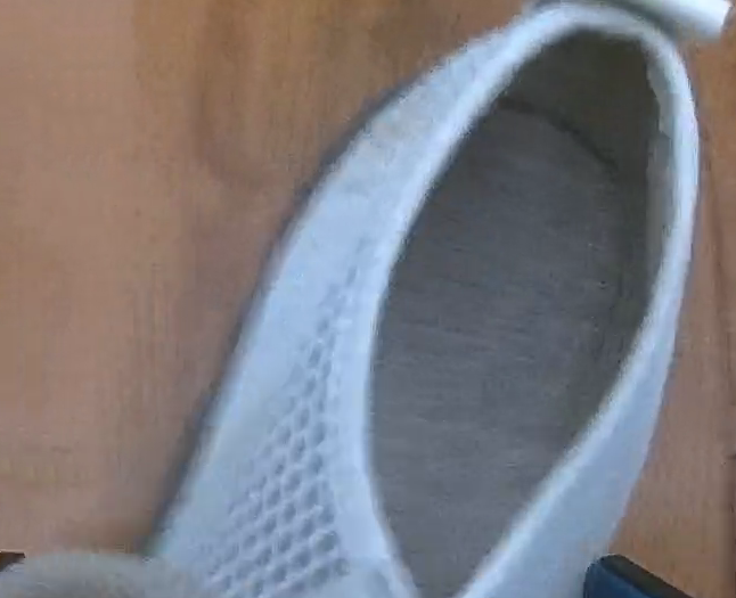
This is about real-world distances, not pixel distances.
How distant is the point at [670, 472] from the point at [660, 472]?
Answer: My estimate is 0.3 centimetres.
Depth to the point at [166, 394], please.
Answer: Maybe 19.0 centimetres.
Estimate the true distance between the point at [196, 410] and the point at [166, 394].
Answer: About 0.8 centimetres apart.
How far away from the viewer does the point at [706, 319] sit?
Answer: 21.6 centimetres from the camera.
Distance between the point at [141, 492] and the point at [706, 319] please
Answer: Around 15.1 centimetres.
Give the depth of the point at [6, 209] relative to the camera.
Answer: It's 19.4 centimetres away.
